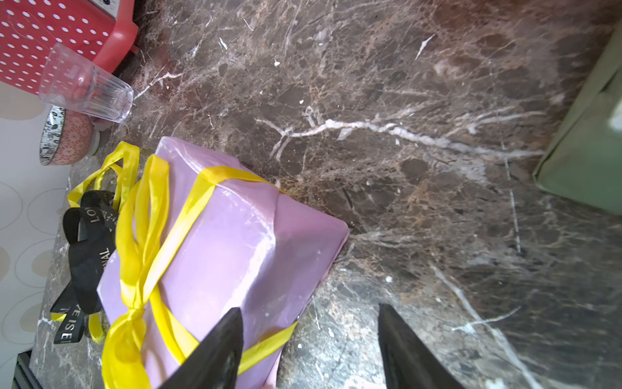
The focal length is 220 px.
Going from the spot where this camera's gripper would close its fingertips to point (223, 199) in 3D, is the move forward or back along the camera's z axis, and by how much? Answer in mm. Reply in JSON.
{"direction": "forward", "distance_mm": 23}

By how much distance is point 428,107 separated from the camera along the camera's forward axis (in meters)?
0.148

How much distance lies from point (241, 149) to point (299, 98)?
0.258ft

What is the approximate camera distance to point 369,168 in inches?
6.37

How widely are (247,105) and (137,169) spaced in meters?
0.221

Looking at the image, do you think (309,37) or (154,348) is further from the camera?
(309,37)

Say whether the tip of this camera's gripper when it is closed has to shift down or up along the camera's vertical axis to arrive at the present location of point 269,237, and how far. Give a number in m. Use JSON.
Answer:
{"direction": "up", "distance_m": 0.032}

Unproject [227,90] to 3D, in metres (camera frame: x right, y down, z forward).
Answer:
(-0.097, -0.112, 0.256)

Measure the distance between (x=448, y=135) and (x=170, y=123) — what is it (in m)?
0.337

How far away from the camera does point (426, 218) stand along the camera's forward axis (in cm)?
13.9

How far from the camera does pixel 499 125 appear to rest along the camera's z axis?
0.128 meters

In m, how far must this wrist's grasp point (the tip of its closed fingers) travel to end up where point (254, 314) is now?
0.033

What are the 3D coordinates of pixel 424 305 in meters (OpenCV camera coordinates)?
(0.071, 0.064, 0.133)

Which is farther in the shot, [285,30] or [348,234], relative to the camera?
[285,30]

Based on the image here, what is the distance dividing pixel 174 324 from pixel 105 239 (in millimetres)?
310

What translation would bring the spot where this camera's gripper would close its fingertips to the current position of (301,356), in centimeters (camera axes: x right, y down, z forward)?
(-0.6, 6.5, 7.0)

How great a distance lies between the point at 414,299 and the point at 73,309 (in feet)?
1.529

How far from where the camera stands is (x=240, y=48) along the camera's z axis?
25.6 centimetres

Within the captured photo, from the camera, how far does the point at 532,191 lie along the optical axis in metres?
0.117

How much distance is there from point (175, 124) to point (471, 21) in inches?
13.11

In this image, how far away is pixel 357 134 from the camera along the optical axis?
0.559ft

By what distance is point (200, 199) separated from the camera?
12.7 centimetres

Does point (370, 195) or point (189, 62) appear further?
point (189, 62)

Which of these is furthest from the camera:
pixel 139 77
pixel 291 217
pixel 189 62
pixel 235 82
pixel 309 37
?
pixel 139 77

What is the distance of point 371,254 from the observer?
0.498 feet

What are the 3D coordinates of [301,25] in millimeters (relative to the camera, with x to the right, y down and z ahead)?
(-8, -155, 215)

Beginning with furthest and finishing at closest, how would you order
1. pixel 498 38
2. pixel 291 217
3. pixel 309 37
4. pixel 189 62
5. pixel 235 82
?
pixel 189 62 → pixel 235 82 → pixel 309 37 → pixel 498 38 → pixel 291 217
